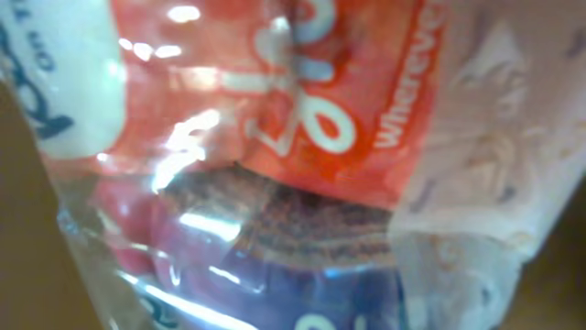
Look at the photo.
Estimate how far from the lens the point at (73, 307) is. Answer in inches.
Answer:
I'd estimate 15.6 in.
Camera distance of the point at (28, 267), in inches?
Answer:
Close to 14.1 in.
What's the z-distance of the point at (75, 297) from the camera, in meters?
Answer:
Roughly 0.398 m from the viewpoint.
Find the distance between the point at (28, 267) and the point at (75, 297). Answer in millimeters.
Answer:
Around 73 mm.
